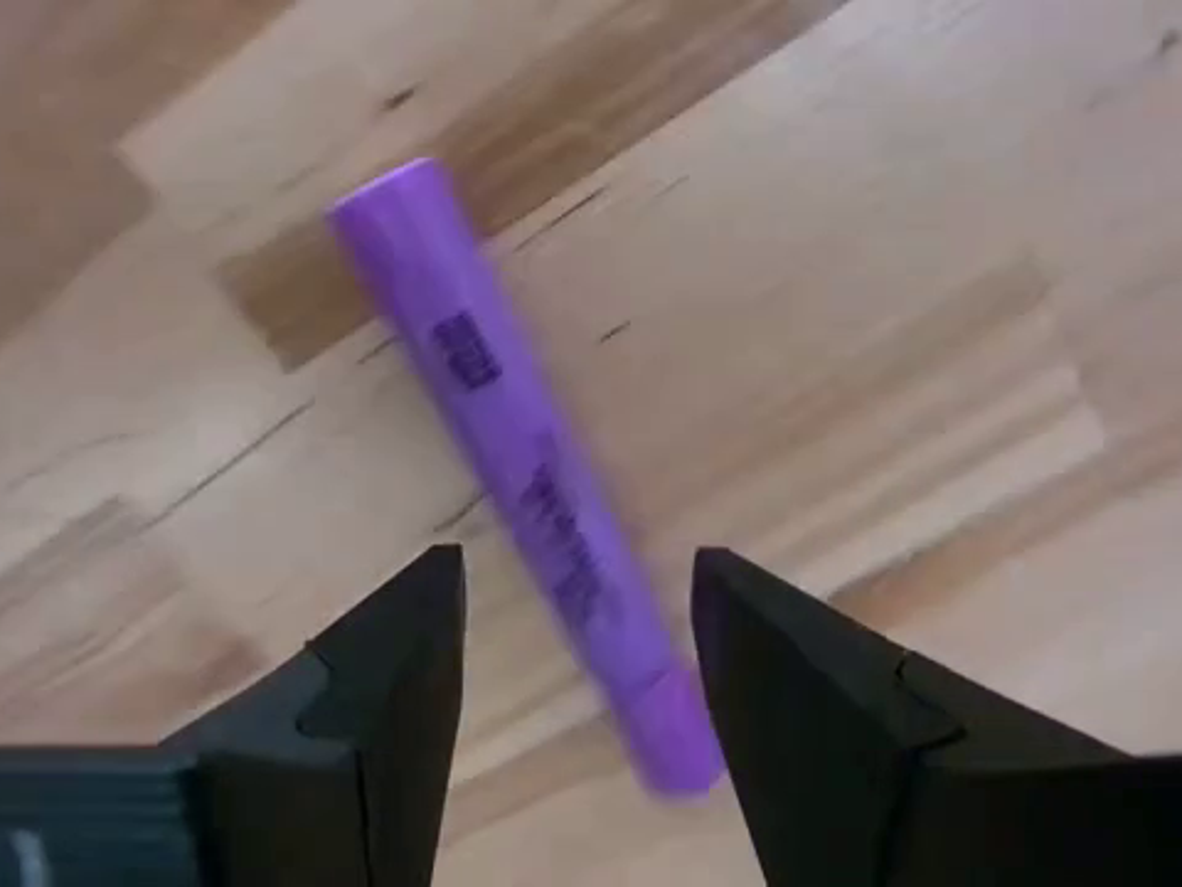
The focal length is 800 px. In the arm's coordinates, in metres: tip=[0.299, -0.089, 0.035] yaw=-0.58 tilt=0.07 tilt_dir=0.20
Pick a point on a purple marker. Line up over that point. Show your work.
Purple marker: at (518, 474)
Spot straight below the gripper: (574, 535)
Error right in the picture ≈ -0.009 m
Error up in the picture ≈ 0.011 m
Picture right, in the arm's axes = (cos(yaw), sin(yaw)) = (cos(-0.58), sin(-0.58)) = (0.836, -0.548)
Picture up, in the arm's axes = (-sin(yaw), cos(yaw)) = (0.548, 0.836)
Move = error right * picture right + error up * picture up = -0.009 * (0.836, -0.548) + 0.011 * (0.548, 0.836) = (-0.001, 0.014) m
Target = tip + move = (0.299, -0.089) + (-0.001, 0.014) = (0.298, -0.075) m
Length of the move = sqrt((-0.001)^2 + 0.014^2) = 0.014 m
Lined up before the move (within 0.02 m)? 0.014 < 0.02, so yes
